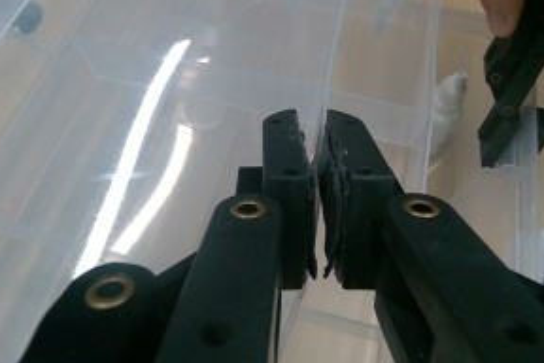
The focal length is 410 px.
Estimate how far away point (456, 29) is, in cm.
37.7
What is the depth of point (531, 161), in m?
0.20
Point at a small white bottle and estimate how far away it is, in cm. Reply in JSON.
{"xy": [450, 89], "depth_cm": 25.6}
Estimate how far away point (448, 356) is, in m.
0.05
